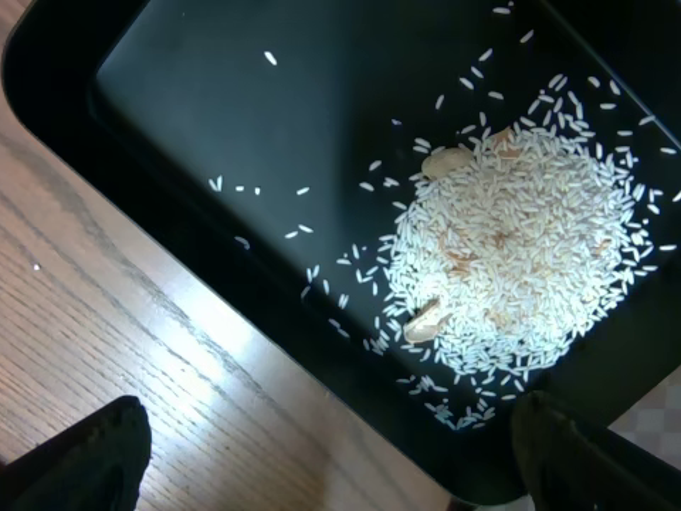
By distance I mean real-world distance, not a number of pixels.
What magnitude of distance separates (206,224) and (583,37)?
18.2cm

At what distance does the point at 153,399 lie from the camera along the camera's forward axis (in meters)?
0.235

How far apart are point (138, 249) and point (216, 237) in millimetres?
41

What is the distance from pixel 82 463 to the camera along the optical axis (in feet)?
0.238

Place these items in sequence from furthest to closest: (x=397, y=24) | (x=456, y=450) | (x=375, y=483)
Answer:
(x=375, y=483), (x=456, y=450), (x=397, y=24)

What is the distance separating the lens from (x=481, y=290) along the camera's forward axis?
8.47 inches

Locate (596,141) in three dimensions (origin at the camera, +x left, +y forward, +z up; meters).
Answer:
(-0.112, 0.204, 0.050)

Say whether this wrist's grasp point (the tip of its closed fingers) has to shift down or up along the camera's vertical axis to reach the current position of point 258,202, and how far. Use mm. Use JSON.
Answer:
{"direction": "up", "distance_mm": 58}

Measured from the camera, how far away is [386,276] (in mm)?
216

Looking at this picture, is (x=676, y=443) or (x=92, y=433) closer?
(x=92, y=433)

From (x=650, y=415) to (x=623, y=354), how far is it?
0.163 feet

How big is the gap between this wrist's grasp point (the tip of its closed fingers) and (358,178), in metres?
0.132

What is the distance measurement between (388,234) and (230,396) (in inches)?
4.54

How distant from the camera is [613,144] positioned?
205 millimetres

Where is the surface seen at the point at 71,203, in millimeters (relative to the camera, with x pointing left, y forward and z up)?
(128, 214, 25)

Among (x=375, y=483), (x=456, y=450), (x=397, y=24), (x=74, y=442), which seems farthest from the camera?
(x=375, y=483)

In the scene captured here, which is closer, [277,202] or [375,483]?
[277,202]

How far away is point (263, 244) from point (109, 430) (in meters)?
0.139

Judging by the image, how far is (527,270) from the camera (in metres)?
0.213

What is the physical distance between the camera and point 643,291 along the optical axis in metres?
0.217

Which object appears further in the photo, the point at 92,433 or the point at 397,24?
the point at 397,24

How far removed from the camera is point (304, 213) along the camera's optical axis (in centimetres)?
21.2

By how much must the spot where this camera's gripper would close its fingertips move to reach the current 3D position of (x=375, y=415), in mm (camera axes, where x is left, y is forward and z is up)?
(-18, 100, -34)

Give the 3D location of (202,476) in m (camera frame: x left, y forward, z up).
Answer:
(0.075, 0.245, -0.119)

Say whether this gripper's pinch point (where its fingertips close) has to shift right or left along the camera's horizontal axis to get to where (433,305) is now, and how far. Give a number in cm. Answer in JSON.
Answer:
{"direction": "right", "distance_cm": 4.7}

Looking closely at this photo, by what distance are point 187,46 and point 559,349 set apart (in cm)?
22.1

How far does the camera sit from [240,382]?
0.233 meters
